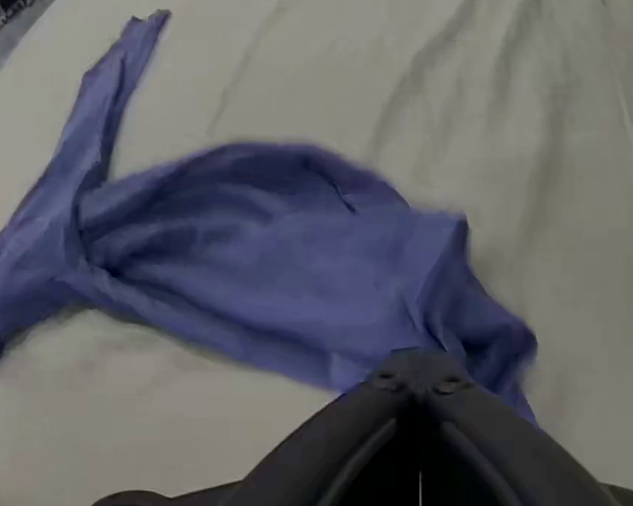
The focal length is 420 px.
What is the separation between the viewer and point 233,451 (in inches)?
9.19

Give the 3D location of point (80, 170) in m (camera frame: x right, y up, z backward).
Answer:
(-0.267, 0.079, -0.425)

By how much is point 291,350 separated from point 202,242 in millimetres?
108

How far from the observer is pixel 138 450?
0.259m

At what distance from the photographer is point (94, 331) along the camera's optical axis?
0.318 meters

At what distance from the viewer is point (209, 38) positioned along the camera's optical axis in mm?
466

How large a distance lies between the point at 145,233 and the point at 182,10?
43.0cm

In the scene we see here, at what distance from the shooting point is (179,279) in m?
0.292

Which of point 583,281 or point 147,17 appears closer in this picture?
point 583,281

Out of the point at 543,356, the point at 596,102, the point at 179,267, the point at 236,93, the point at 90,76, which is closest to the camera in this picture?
the point at 543,356

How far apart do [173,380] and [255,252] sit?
103 millimetres

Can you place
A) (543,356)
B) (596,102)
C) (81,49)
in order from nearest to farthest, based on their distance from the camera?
(543,356)
(596,102)
(81,49)

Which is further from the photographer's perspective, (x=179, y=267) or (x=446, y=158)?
(x=179, y=267)

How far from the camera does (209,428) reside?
245mm

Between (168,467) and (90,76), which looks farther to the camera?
(90,76)

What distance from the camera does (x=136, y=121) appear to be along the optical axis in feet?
1.437

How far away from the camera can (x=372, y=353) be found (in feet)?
0.712

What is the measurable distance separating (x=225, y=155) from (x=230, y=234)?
0.064 m

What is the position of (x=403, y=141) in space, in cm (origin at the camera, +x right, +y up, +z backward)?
(5.9, 7.7, -27.8)

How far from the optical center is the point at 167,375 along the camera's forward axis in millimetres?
273

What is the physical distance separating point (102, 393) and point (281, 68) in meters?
0.319

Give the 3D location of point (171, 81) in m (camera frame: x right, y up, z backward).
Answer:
(-0.177, 0.189, -0.449)
